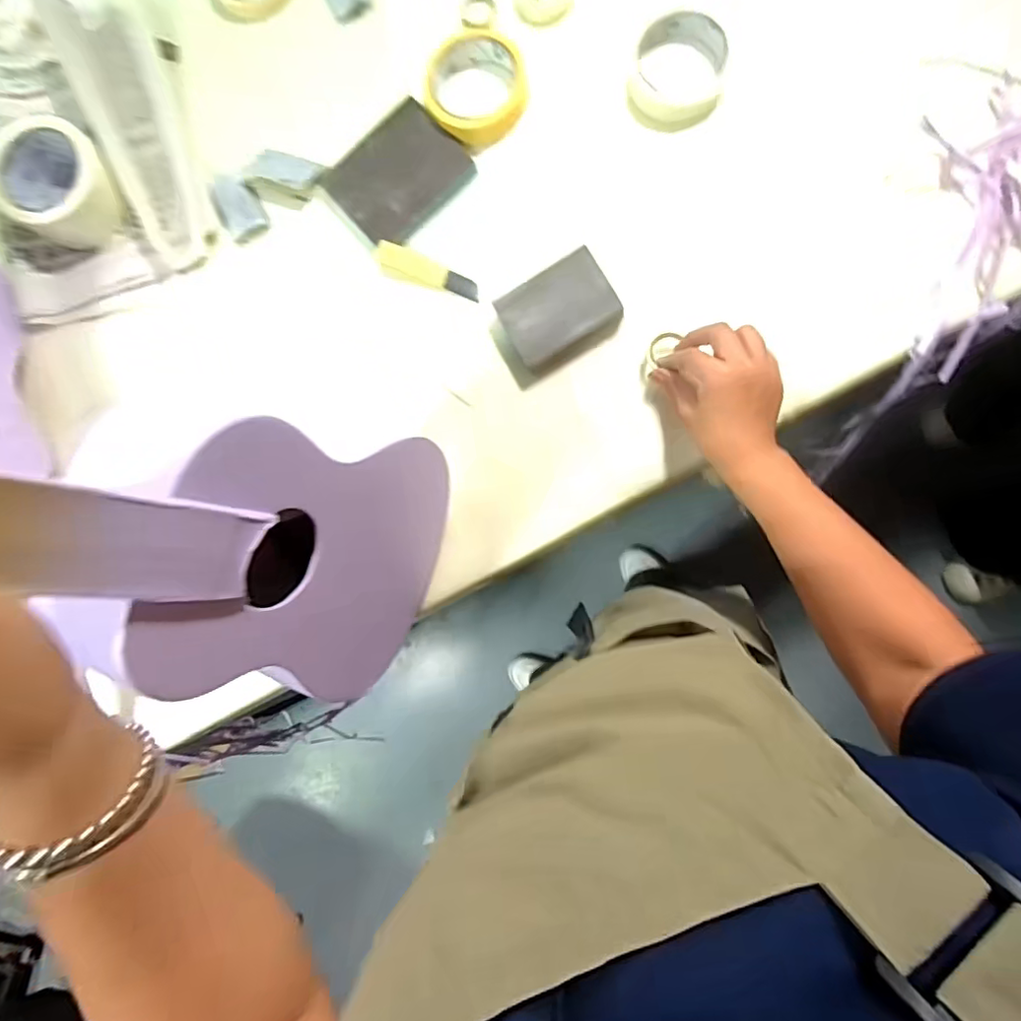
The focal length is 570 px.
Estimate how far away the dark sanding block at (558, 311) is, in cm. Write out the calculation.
Edges: (504, 347), (609, 281)
True size ≈ 11.0 cm
Size in pixels = √((609 - 504)² + (347 - 281)²) = 124 px
Distance from the camera = focal length · true size / size in pixels = 570 · 11.0 / 124 = 50.6 cm
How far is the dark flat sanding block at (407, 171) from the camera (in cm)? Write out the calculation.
Edges: (350, 222), (445, 130)
True size ≈ 12.4 cm
Size in pixels = √((445 - 350)² + (222 - 130)²) = 132 px
Distance from the camera = focal length · true size / size in pixels = 570 · 12.4 / 132 = 53.5 cm
